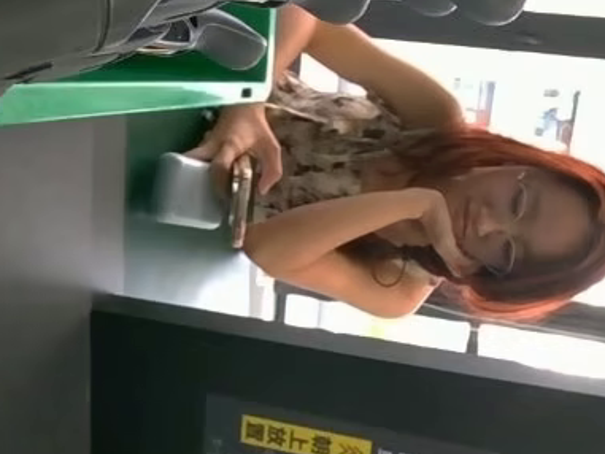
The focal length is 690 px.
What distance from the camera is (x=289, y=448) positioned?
396mm

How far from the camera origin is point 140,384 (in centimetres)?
41.6

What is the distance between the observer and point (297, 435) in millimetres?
393

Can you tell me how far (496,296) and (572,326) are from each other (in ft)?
4.411

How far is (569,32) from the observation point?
178.1 centimetres

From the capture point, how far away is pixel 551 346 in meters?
1.907

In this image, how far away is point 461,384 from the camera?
0.364 m

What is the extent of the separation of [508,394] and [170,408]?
0.643ft

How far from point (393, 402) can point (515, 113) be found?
165.6 cm

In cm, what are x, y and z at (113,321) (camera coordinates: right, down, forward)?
(-11.1, 5.6, 41.5)

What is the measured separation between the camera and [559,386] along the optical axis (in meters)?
0.352

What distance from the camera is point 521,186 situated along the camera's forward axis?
2.204ft

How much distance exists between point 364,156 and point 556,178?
0.670 feet

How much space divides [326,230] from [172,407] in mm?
328

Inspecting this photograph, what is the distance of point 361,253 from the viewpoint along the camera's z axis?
0.763 meters

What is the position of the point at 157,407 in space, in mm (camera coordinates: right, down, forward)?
(-85, 107, 415)

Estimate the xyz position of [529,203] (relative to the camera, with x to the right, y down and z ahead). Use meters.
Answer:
(0.226, -0.023, 0.666)
